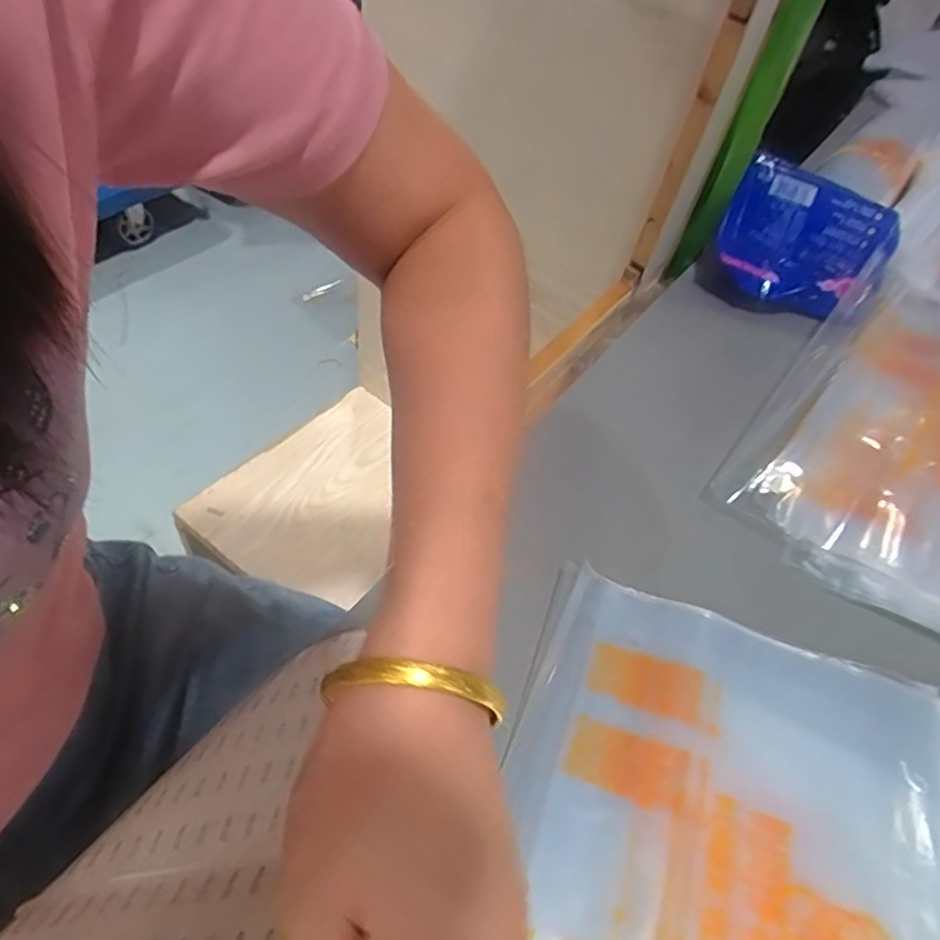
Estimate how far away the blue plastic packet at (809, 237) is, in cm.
51.2
